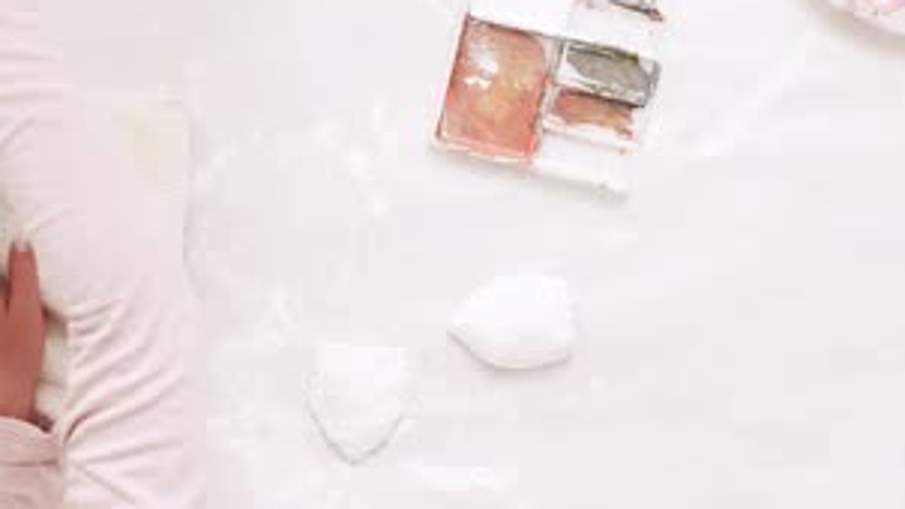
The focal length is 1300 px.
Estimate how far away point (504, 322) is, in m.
0.863
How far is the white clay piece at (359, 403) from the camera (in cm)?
86.3
